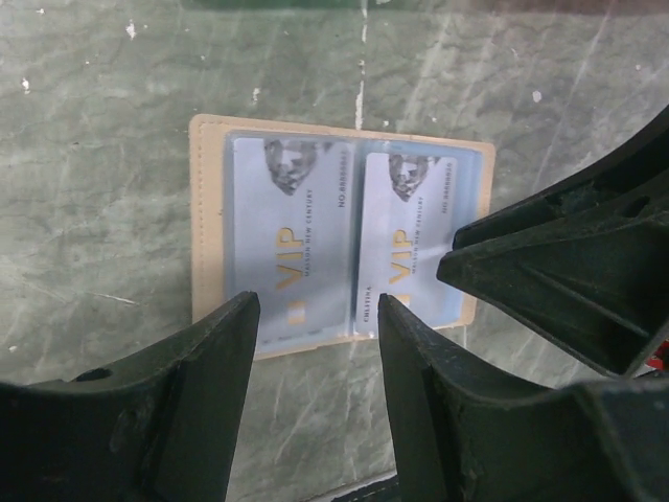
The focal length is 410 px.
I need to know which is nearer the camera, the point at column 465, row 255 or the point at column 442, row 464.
The point at column 442, row 464
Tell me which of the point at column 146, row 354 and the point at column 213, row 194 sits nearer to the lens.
The point at column 146, row 354
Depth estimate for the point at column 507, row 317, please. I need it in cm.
About 26.7 centimetres
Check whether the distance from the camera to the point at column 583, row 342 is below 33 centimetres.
Yes
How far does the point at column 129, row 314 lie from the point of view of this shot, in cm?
About 16.2 centimetres
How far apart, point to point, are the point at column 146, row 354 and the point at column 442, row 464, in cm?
About 6.3 centimetres
